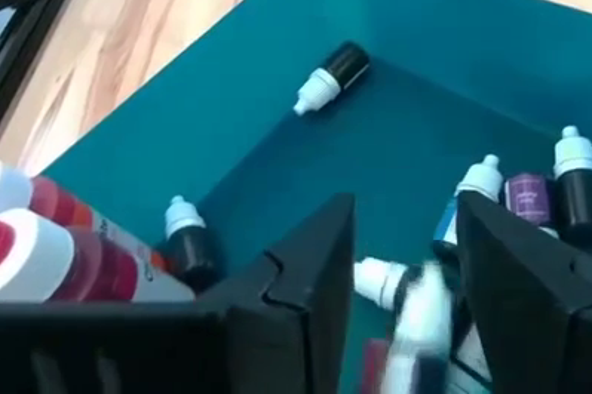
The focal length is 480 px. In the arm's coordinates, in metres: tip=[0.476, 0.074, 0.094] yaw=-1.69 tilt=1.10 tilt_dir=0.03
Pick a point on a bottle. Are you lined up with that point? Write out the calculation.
Bottle: pixel (21, 259)
Where the gripper would land, going straight down: (449, 309)
Offset right in the image ~ -0.103 m
Offset up in the image ~ 0.000 m
Image right, in the arm's axes = (cos(yaw), sin(yaw)) = (cos(-1.69), sin(-1.69)) = (-0.119, -0.993)
Image up, in the arm's axes = (-sin(yaw), cos(yaw)) = (0.993, -0.119)
Move = offset right * image right + offset up * image up = -0.103 * (-0.119, -0.993) + 0.000 * (0.993, -0.119) = (0.012, 0.102) m
Target = tip + move = (0.476, 0.074) + (0.012, 0.102) = (0.488, 0.176) m
Distance to move = sqrt(0.012**2 + 0.102**2) = 0.103 m
Lined up (within 0.02 m)? 0.103 >= 0.02, so no
